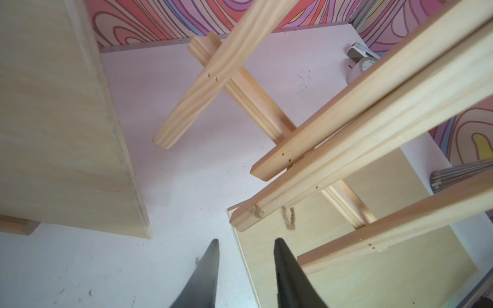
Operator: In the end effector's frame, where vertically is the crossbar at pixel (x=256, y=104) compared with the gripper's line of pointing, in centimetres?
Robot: A correction of 6.2cm up.
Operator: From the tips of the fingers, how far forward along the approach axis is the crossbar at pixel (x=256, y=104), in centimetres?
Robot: Approx. 5.6cm.
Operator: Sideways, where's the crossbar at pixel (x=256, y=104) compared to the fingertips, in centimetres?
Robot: For the crossbar at pixel (x=256, y=104): 0.6cm to the right.
